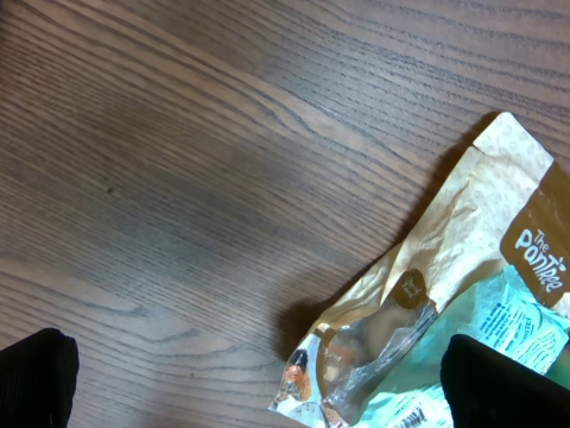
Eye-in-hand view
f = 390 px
From the lens, the point at (443, 94) is about 8.9 inches away.
The z-distance from the camera to the point at (92, 283) is 9.5 inches.
The point at (529, 36) is at a depth of 8.8 inches.
The 3D distance between the point at (443, 94) and the point at (49, 250) comes to 10.1 inches.
The point at (232, 353) has a depth from the camera of 10.4 inches.
